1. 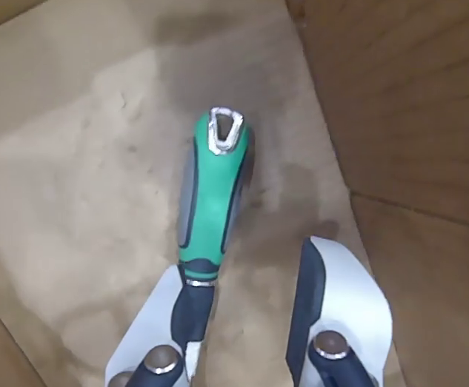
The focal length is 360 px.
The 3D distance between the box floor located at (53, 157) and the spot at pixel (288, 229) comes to 13.5 cm.
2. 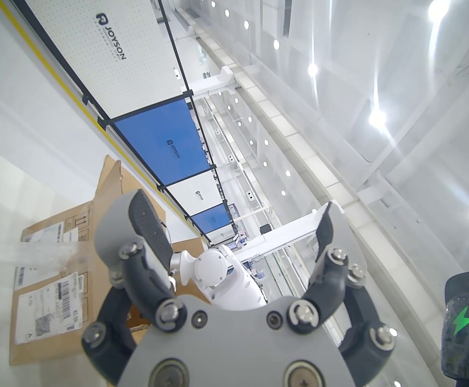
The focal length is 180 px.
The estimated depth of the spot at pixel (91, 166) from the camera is 164.5 cm.
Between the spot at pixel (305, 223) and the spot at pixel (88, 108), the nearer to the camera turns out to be the spot at pixel (88, 108).
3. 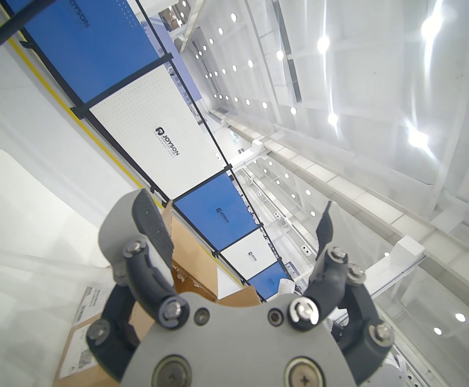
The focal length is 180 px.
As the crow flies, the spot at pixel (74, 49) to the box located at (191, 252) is 238.7 cm.
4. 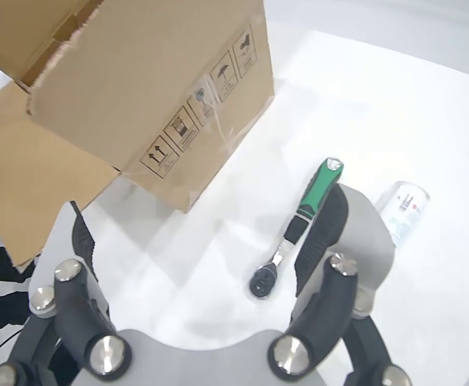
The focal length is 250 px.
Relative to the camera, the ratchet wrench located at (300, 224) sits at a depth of 31.6 cm.
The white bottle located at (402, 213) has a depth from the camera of 27.1 cm.
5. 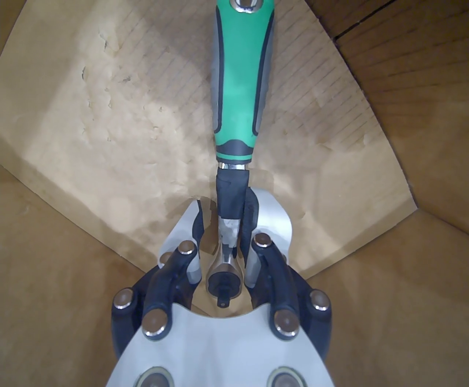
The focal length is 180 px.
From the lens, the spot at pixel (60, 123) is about 13.9 cm away.
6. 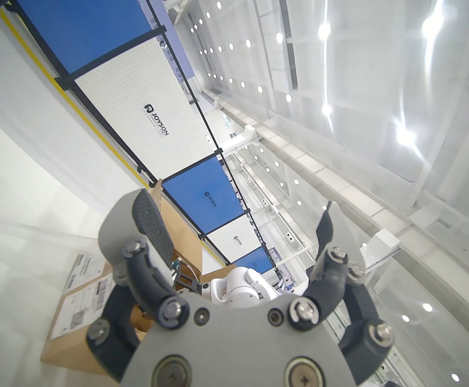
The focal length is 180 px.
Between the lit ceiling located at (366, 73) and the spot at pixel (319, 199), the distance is 638.1 cm.
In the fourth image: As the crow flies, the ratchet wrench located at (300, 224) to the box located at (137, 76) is 24.5 cm.
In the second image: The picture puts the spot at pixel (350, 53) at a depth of 663.2 cm.
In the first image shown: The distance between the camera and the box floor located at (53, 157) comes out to 20.2 cm.
